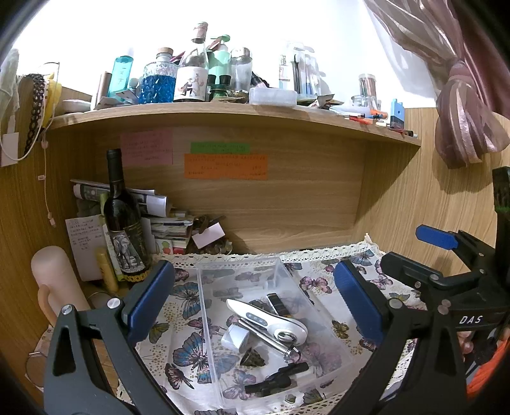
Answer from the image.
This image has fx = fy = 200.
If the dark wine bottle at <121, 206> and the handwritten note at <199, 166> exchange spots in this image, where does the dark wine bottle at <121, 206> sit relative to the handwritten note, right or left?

Right.

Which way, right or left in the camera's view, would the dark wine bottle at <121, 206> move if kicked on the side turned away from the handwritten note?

Right.

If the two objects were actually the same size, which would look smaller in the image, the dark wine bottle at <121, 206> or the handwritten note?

The handwritten note.

